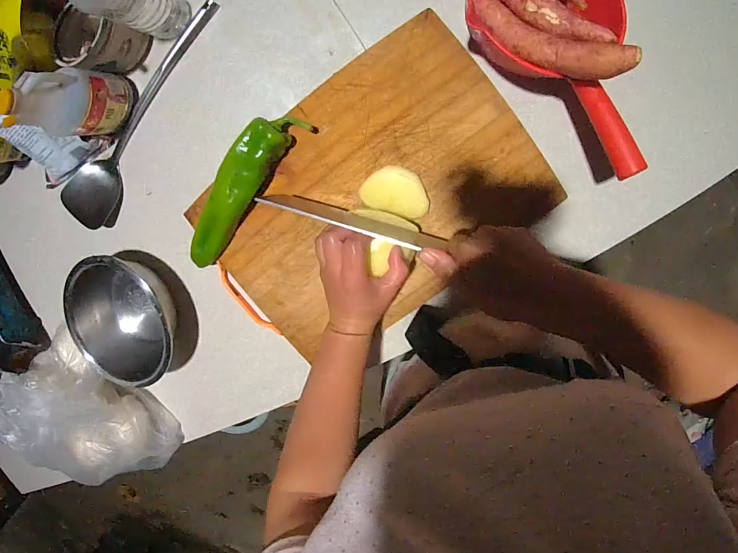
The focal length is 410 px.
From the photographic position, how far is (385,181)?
442mm

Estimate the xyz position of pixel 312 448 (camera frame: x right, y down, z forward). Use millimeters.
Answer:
(-54, 165, 368)

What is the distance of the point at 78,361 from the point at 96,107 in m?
0.37

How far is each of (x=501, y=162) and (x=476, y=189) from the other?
43 millimetres

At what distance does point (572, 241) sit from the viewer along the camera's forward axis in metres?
0.47

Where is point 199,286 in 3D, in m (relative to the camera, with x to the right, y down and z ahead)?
(-0.233, 0.014, 0.531)

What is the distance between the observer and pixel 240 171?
0.42m

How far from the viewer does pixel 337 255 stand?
1.290ft

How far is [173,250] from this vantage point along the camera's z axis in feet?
1.70

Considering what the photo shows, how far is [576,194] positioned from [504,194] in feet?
0.33

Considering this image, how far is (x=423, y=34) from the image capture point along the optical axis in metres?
0.40

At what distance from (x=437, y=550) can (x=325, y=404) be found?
0.771 ft

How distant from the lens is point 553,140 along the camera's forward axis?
0.44m

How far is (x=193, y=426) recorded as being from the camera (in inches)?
24.16

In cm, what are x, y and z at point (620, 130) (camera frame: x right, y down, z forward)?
(25.0, -14.5, 33.2)

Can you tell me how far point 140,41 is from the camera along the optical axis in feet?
1.33

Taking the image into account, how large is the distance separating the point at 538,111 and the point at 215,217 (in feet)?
1.34

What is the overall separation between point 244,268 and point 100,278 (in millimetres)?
252
